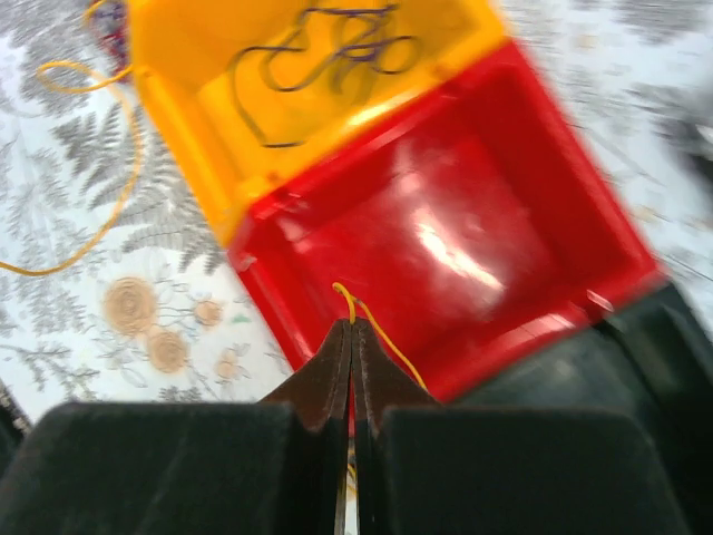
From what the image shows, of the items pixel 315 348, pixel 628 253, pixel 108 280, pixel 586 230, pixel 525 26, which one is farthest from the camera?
pixel 108 280

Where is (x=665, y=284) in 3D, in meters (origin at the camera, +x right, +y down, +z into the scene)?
(0.127, 0.005, 0.178)

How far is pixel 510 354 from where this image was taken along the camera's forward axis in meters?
0.19

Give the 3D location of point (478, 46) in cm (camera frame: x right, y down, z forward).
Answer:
(5.2, -9.8, 18.8)

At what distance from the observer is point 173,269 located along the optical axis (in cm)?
29.2

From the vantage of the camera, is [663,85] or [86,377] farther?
[86,377]

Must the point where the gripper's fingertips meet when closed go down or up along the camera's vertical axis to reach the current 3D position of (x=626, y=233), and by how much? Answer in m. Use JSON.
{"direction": "up", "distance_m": 0.035}

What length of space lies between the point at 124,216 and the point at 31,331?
108mm

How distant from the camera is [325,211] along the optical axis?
248mm

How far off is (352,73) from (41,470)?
0.28 meters

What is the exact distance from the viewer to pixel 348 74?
0.27 metres

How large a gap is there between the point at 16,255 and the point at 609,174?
39.7 cm

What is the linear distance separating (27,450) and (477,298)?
24.9cm

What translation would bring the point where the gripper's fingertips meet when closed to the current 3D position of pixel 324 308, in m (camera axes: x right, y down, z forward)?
(-0.019, 0.003, 0.123)

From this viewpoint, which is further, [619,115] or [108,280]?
[108,280]

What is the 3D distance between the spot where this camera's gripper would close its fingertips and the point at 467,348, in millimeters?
77

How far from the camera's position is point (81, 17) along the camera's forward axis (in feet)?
0.99

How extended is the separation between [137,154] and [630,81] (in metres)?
0.31

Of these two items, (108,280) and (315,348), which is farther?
(108,280)

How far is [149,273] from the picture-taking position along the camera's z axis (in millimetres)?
294

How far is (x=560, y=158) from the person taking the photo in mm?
191

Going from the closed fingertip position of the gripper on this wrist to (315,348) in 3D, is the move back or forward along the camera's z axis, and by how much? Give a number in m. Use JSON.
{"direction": "forward", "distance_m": 0.088}

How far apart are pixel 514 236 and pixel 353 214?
0.319 ft

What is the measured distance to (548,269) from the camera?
9.97 inches

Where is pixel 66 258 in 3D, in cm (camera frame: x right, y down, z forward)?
(-20.3, -1.0, 30.3)

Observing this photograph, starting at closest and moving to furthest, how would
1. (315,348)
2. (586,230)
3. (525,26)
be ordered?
(586,230) → (315,348) → (525,26)

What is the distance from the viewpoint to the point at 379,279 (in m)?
0.27
